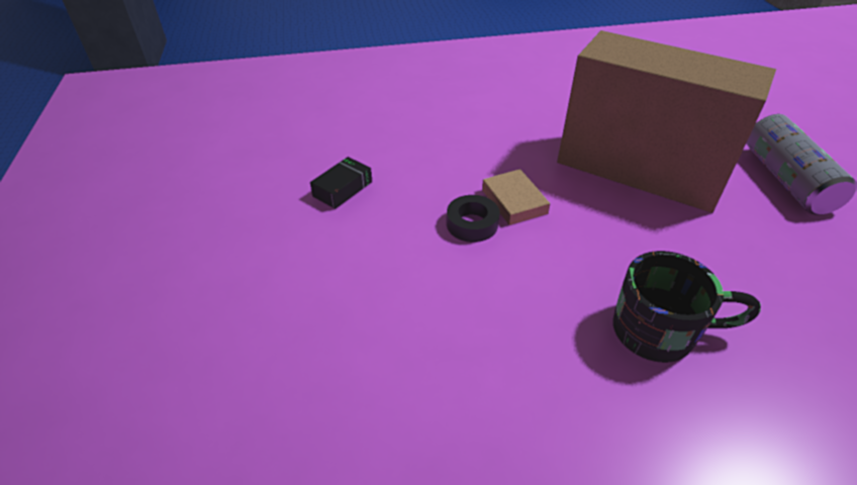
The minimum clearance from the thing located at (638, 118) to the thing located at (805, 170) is 4 cm.
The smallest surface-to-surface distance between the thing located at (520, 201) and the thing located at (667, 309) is 14 cm.
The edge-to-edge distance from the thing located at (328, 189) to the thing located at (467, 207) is 11 cm.
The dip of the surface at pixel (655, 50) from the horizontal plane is 0 deg.
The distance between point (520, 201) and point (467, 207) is 6 cm.
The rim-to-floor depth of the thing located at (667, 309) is 6 cm.
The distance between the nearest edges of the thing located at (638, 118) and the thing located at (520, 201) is 6 cm.
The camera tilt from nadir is 46 deg.
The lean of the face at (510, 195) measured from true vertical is 90 deg.
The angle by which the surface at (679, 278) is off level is 89 deg.
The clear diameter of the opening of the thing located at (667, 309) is 7 cm.
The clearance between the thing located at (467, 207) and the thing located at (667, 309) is 15 cm.
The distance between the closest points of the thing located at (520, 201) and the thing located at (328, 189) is 13 cm.
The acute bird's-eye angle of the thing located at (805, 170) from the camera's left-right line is 84 deg.
